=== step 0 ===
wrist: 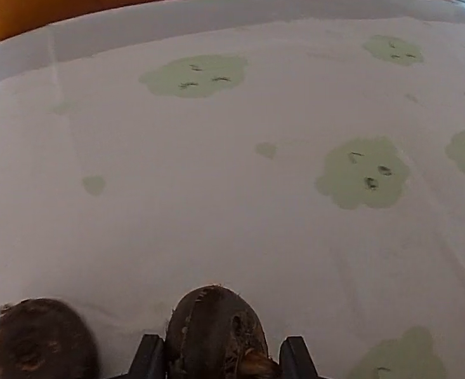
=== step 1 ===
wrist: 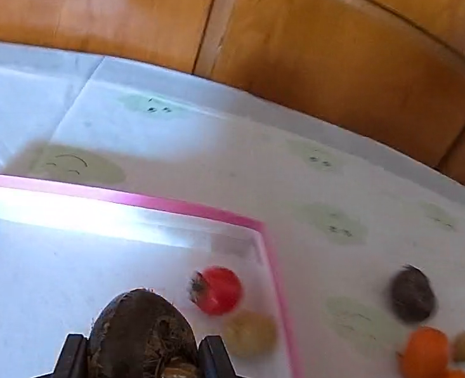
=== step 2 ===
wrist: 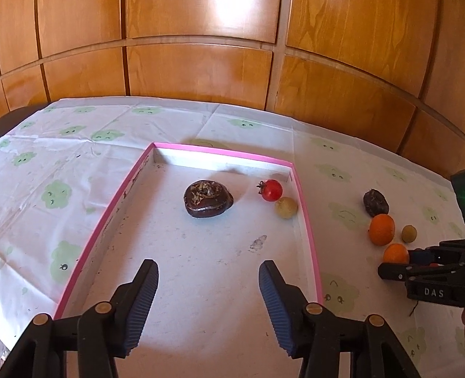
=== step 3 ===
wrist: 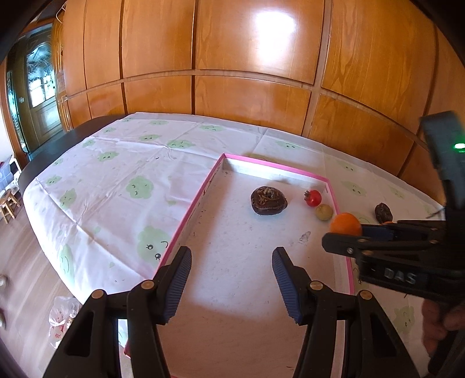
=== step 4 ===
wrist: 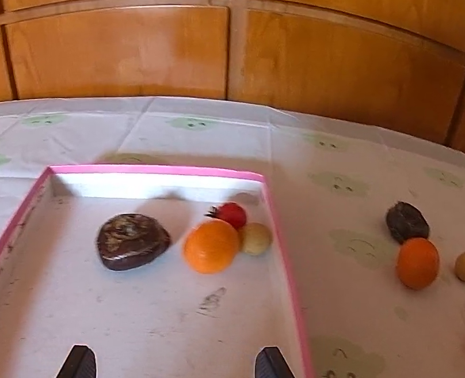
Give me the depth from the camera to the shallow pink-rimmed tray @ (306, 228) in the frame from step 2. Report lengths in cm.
The shallow pink-rimmed tray @ (306, 228) in the frame from step 2 sits about 20.4 centimeters away.

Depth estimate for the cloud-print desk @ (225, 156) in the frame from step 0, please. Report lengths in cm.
That's 20.4 centimeters.

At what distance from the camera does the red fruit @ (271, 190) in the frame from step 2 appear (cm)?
Depth: 24.8 centimeters.

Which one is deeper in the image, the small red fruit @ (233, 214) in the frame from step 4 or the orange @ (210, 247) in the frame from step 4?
That would be the small red fruit.

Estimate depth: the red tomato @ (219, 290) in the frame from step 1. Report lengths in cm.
Close to 19.2 centimeters.

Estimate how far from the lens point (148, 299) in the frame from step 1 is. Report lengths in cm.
I'd say 11.3 centimeters.

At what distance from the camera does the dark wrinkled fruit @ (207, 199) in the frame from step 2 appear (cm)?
About 21.5 centimeters from the camera.

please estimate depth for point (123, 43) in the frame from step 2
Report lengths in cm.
Maybe 44.1 centimeters.

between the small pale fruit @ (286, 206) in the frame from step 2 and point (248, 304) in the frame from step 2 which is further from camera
The farther one is the small pale fruit @ (286, 206) in the frame from step 2.

